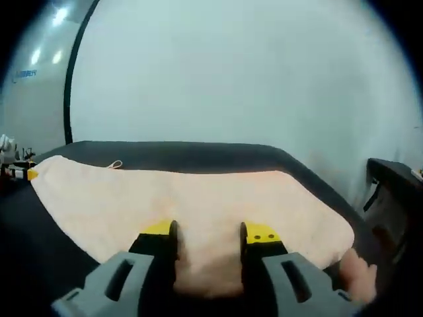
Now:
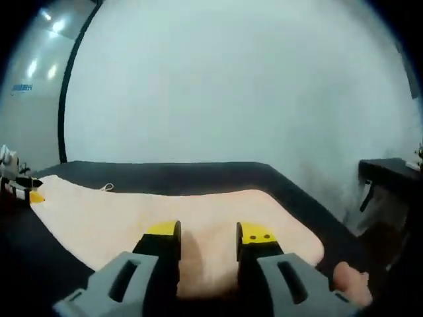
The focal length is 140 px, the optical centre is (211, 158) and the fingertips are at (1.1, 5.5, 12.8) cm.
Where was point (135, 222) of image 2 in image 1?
[145, 202]
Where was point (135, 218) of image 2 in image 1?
[145, 198]
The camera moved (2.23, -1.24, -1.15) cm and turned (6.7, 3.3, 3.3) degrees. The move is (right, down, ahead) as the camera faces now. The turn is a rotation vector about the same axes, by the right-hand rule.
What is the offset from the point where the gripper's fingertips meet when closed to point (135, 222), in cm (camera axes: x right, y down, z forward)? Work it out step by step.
Same point in image 1: (145, 202)
Lens distortion: too large to triangulate
Depth ≈ 14.8 cm
Right of the camera ≈ -9.8 cm
Down from the camera ≈ 8.3 cm
Offset = (right, down, depth) − fingertips = (-9.8, 8.3, 14.8) − (1.1, 5.5, 12.8) = (-10.9, 2.8, 2.0) cm
If I closed now, would that point be between the fingertips? no
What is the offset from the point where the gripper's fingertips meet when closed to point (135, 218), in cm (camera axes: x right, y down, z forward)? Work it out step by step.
Same point in image 1: (145, 198)
Lens distortion: too large to triangulate
Depth ≈ 15.5 cm
Right of the camera ≈ -10.2 cm
Down from the camera ≈ 8.1 cm
Offset = (right, down, depth) − fingertips = (-10.2, 8.1, 15.5) − (1.1, 5.5, 12.8) = (-11.3, 2.6, 2.7) cm
If I closed now, would that point be between the fingertips? no
